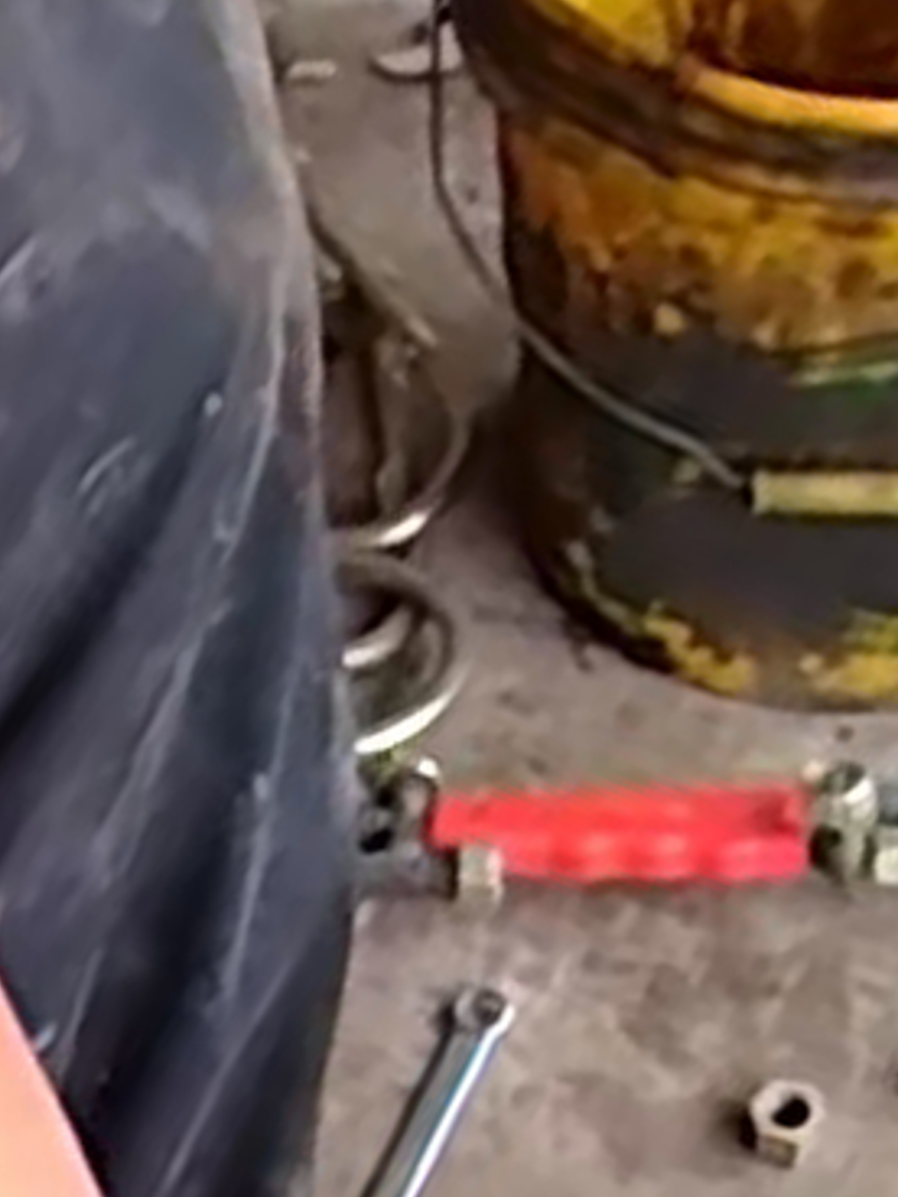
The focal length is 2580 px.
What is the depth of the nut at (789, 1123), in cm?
78.6
